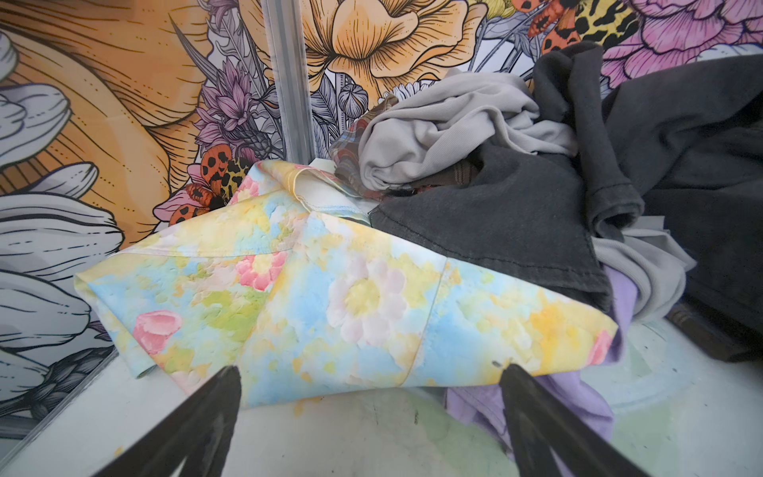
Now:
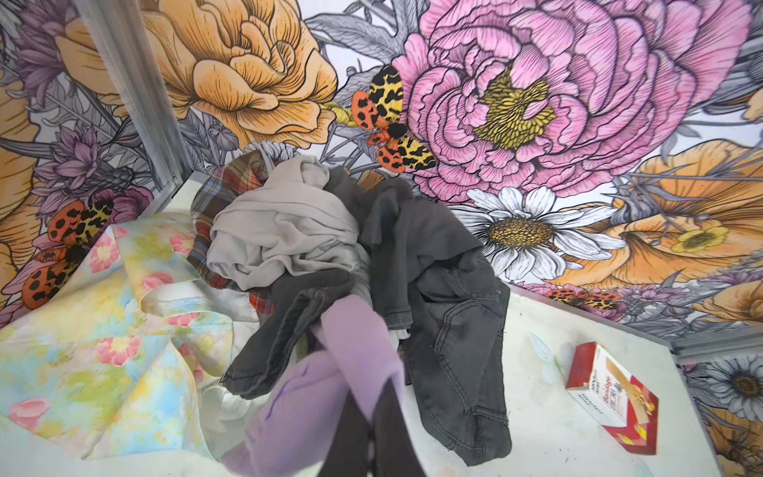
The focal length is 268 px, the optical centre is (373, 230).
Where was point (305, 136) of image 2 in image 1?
[446, 58]
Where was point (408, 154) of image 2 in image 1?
[591, 27]
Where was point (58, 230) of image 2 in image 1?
[209, 169]
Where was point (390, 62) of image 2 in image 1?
out of view
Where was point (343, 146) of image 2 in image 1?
[494, 54]
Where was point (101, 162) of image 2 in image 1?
[250, 117]
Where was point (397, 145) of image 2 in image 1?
[574, 18]
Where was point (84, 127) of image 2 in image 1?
[243, 71]
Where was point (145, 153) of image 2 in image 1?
[281, 130]
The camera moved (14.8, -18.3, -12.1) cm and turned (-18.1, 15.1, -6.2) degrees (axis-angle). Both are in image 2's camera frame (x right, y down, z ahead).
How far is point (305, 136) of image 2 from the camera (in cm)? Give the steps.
Same point in image 1: (446, 58)
Lens distortion: small, but non-square pixels can throw off triangulation
Depth ≈ 42.3 cm
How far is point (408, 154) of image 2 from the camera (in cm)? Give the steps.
Same point in image 1: (591, 27)
Lens distortion: small, but non-square pixels can throw off triangulation
Depth ≈ 41.0 cm
